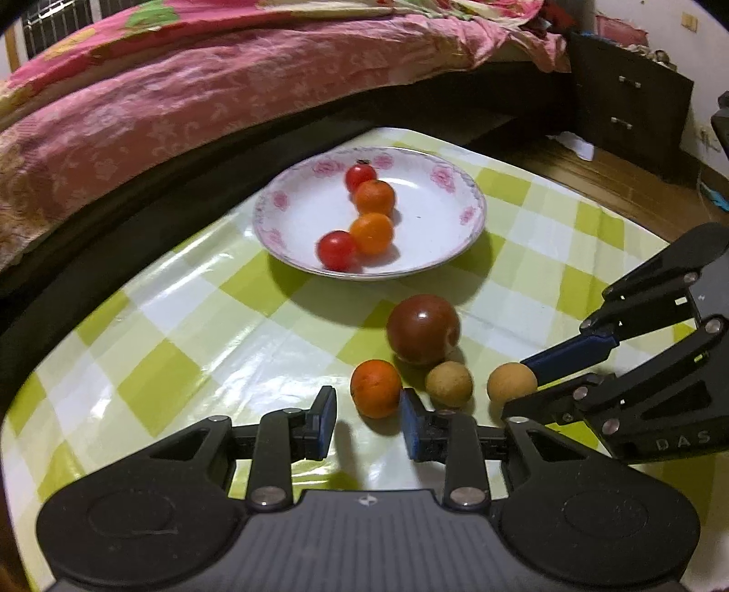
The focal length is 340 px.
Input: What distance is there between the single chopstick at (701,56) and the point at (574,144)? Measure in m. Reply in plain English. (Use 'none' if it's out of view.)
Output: none
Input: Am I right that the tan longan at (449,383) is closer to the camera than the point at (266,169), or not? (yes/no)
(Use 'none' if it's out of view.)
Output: Yes.
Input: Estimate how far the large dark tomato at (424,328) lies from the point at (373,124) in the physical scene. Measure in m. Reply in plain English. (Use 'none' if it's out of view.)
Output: The point at (373,124) and the large dark tomato at (424,328) are 0.342 meters apart.
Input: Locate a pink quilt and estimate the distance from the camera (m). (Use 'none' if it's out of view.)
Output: (182,91), 0.221 meters
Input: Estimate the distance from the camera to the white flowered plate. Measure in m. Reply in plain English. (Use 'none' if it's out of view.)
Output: Judging by eye, the white flowered plate is 0.264 meters from the camera.
